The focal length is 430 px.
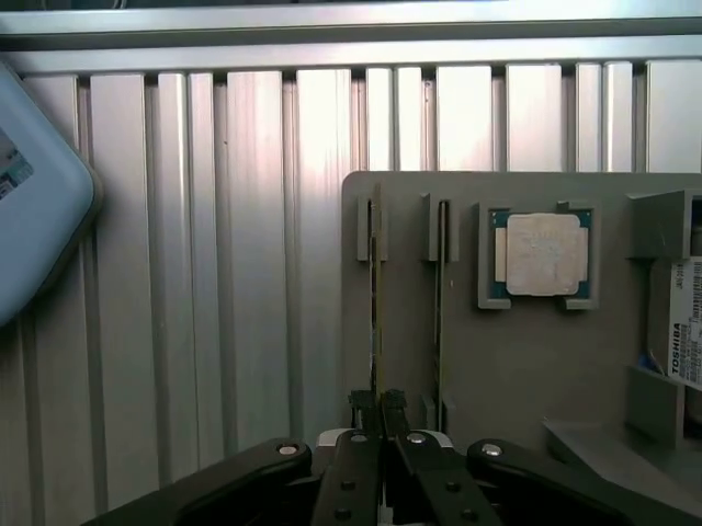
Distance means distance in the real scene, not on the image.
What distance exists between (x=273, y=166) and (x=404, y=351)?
12.9 cm

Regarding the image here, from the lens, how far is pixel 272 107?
0.247 m

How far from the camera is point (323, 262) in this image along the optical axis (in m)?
0.248

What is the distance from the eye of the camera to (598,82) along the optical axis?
24.4 centimetres

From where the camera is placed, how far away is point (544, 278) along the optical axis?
0.226m

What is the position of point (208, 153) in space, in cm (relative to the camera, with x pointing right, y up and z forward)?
(-8.1, 6.6, 24.9)

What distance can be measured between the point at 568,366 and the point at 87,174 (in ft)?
0.921

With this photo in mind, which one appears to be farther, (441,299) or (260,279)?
(260,279)

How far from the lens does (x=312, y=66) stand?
24.7 centimetres

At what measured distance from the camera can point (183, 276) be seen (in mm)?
251

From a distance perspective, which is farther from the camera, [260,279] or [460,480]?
[260,279]

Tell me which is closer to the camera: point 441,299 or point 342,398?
point 441,299

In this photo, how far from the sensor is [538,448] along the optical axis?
0.796 ft

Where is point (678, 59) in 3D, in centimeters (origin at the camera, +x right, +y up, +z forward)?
(18.7, 11.9, 24.3)

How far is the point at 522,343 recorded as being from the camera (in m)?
0.240

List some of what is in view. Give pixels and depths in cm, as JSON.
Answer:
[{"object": "hard drive", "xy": [682, 329], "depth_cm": 20.7}, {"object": "CPU", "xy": [542, 253], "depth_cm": 22.5}]

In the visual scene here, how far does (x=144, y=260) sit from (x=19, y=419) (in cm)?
12.3

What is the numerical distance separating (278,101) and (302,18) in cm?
4.9
